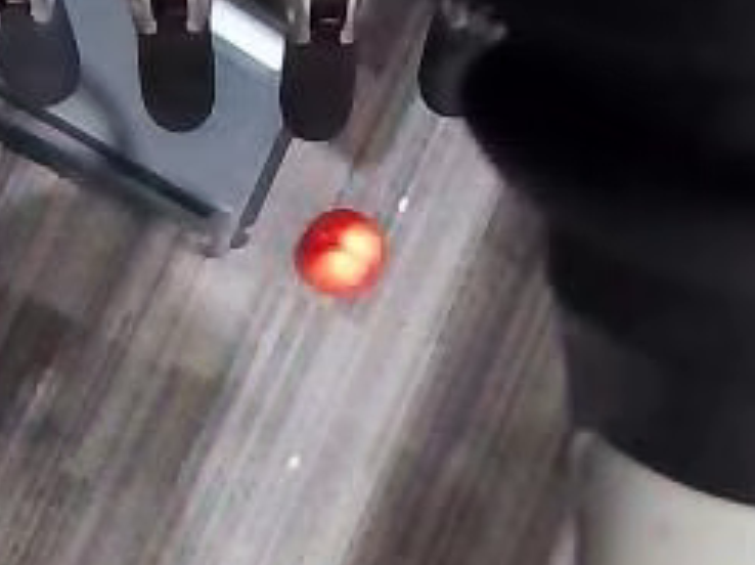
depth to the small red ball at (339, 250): 61.1 centimeters
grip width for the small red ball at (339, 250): 5.9 centimeters
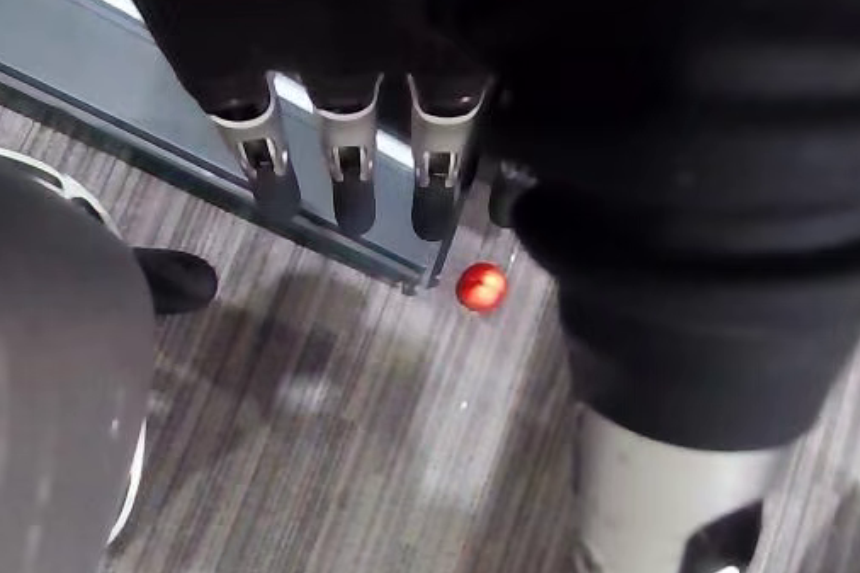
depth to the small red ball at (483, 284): 61.1 centimeters
